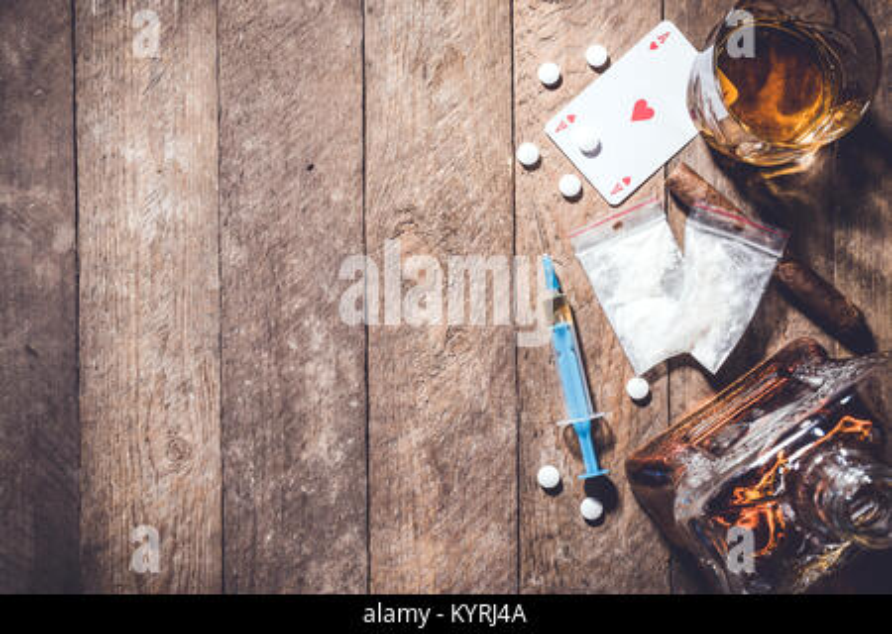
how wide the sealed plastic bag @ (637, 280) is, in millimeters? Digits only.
49
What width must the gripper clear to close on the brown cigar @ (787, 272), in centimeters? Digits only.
1.5
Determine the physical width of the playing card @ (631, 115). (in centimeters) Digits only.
6.0
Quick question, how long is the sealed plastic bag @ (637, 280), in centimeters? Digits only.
8.4
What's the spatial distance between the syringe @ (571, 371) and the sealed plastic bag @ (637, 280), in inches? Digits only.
2.4
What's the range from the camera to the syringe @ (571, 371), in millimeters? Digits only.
460
